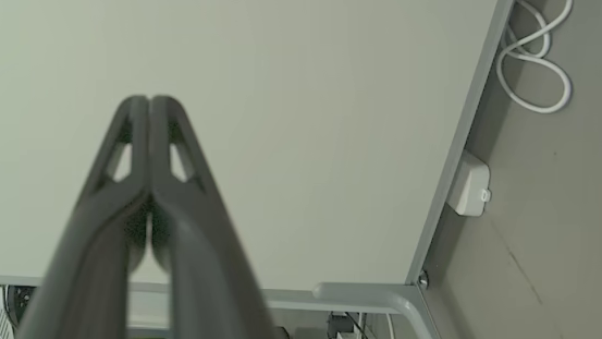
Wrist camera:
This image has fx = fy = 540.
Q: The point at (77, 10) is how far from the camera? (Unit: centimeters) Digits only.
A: 64.7
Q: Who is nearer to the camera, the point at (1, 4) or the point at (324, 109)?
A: point at (1, 4)
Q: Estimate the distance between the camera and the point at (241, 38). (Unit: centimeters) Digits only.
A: 72.5
